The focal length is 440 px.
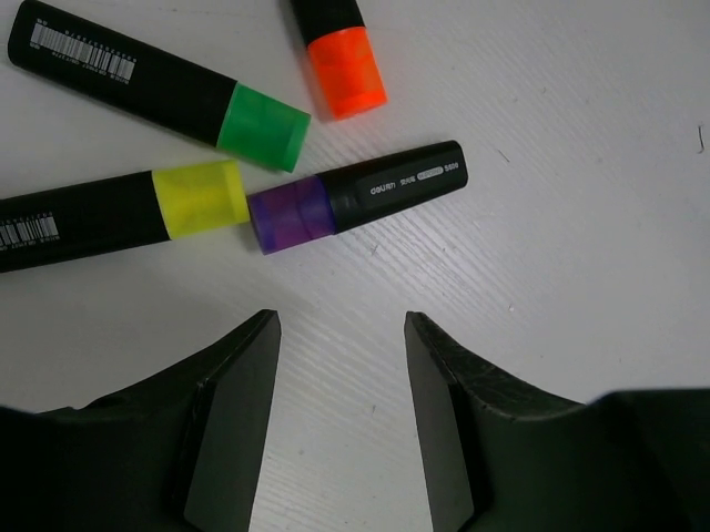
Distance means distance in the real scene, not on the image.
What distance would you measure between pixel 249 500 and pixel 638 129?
28.6 centimetres

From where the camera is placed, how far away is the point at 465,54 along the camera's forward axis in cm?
21.5

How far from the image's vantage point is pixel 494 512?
6.3 cm

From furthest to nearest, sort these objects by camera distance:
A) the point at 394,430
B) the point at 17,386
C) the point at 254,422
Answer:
the point at 394,430 → the point at 17,386 → the point at 254,422

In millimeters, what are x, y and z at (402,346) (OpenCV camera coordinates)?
(22, 38, 222)

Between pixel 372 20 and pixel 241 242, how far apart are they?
118 mm

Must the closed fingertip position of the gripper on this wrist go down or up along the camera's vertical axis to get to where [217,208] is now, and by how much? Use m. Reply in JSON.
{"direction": "up", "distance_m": 0.041}

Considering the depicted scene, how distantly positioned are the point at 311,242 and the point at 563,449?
16.6 cm

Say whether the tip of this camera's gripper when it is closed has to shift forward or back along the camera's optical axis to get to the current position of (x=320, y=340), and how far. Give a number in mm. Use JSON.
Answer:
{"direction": "forward", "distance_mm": 57}

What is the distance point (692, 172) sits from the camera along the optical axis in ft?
0.915

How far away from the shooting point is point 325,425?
212mm

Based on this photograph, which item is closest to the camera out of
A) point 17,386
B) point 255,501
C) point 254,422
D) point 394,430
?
point 254,422

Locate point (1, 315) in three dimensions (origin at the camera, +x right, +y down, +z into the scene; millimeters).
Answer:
(-135, 16, 162)

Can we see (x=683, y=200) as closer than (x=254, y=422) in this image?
No

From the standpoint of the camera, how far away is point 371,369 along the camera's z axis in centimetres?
21.7

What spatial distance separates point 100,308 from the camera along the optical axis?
173mm

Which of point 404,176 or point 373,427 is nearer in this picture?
point 404,176

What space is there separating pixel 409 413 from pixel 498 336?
6.5 cm

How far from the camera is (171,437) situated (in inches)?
2.56

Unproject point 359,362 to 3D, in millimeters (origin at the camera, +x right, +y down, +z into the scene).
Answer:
(1, 45, 215)

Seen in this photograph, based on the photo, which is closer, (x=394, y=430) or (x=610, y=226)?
(x=394, y=430)

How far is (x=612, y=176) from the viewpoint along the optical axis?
0.842 ft

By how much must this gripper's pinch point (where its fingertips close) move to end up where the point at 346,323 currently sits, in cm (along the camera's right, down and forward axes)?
(0.0, 0.8, 6.0)

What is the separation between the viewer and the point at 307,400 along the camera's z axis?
0.208 m

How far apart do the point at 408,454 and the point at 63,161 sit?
208 millimetres

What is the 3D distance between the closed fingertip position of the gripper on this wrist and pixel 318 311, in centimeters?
5.6

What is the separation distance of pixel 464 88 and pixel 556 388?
0.181 meters
